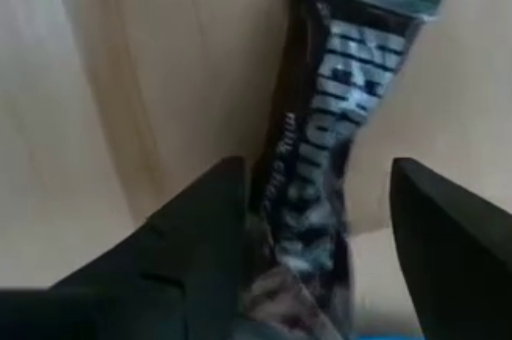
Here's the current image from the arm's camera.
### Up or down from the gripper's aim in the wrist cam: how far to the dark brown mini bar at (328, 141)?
up: 1.4 cm

